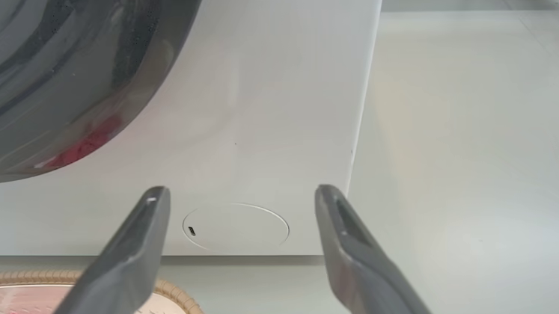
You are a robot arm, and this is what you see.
Operator: The spot at pixel column 91, row 173: less than 0.5 metres from camera? Answer yes or no.
Robot: Yes
Operator: Estimate how far from the lens the spot at pixel column 345, row 150 is. Answer in a sentence.
Robot: The range from the camera to the spot at pixel column 345, row 150 is 0.296 metres.
Operator: what depth is the spot at pixel column 91, row 149 at
Answer in a sentence.
Robot: The camera is separated from the spot at pixel column 91, row 149 by 0.250 metres.
Operator: Checking: how far is the spot at pixel column 512, row 137 from my camera right now? Answer in a sentence.
Robot: Seen from the camera, the spot at pixel column 512, row 137 lies at a depth of 0.570 metres.
Operator: Could you estimate how far the spot at pixel column 69, row 225 is from the camera? Answer in a sentence.
Robot: The distance between the camera and the spot at pixel column 69, row 225 comes out to 0.364 metres.
Operator: Report the depth value at the spot at pixel column 498, row 204. Answer in a sentence.
Robot: Seen from the camera, the spot at pixel column 498, row 204 lies at a depth of 0.489 metres.
Operator: what is distance of the spot at pixel column 288, row 293 to the camera
Answer in a sentence.
Robot: The spot at pixel column 288, row 293 is at a depth of 0.417 metres.
Operator: Using depth, how far is the spot at pixel column 91, row 173 from the spot at pixel column 91, row 149? Answer in a sentence.
Robot: The real-world distance between the spot at pixel column 91, row 173 and the spot at pixel column 91, row 149 is approximately 0.066 metres.
